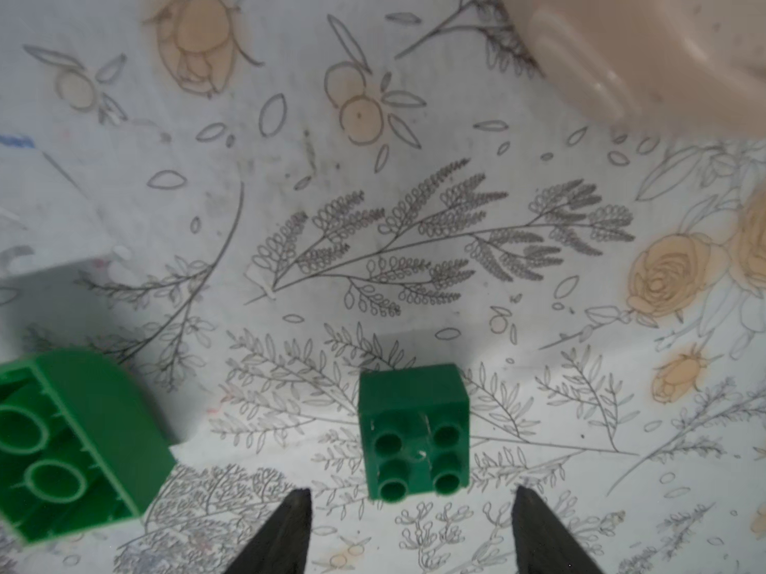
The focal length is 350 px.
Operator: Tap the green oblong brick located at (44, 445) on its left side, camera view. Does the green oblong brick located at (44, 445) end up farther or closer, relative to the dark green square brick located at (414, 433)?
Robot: Closer.
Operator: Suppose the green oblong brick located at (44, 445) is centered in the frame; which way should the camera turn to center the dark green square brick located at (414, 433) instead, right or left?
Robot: Right.
